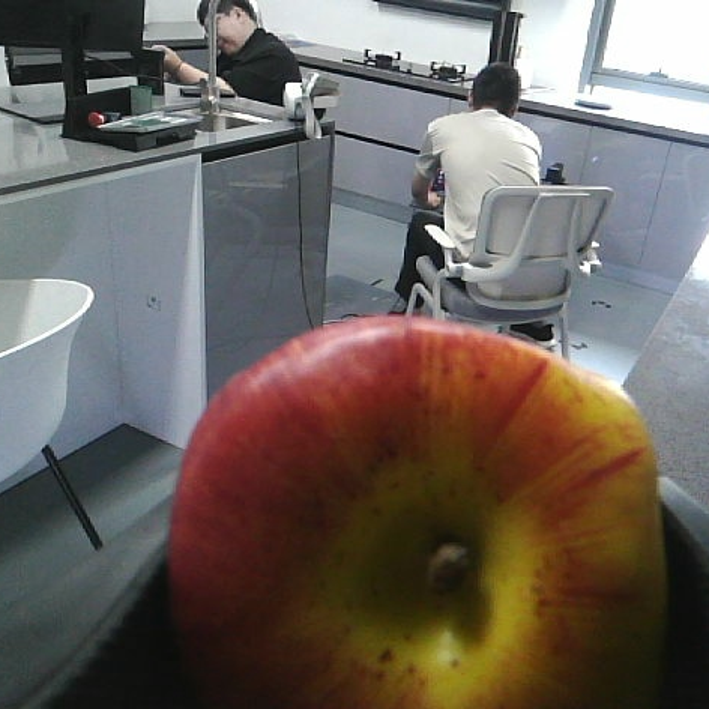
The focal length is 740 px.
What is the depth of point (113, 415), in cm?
228.6
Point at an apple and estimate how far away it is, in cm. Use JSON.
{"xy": [424, 543], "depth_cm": 9.3}
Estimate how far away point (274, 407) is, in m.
0.092
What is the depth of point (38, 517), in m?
1.918
